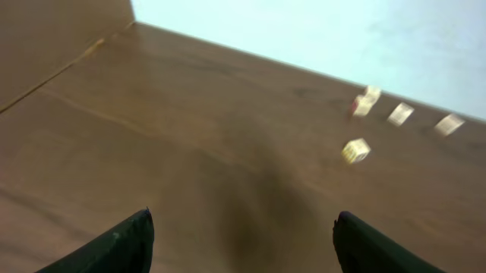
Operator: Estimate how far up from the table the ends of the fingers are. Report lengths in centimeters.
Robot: I'd estimate 28.9 centimeters.
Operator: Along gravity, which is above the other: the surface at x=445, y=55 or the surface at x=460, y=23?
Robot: The surface at x=460, y=23 is higher.
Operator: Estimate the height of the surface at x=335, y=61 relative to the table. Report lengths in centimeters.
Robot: Its height is 4.6 centimeters.
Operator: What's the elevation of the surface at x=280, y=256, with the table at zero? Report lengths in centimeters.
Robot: Its height is 0.0 centimeters.
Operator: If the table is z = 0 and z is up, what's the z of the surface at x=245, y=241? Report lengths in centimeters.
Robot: It's 0.0 centimeters up.
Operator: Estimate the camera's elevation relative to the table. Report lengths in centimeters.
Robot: It's 38.3 centimeters up.
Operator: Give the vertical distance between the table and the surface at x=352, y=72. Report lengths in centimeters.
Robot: Its height is 2.9 centimeters.
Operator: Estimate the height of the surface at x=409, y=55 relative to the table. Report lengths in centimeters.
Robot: It's 10.7 centimeters up.
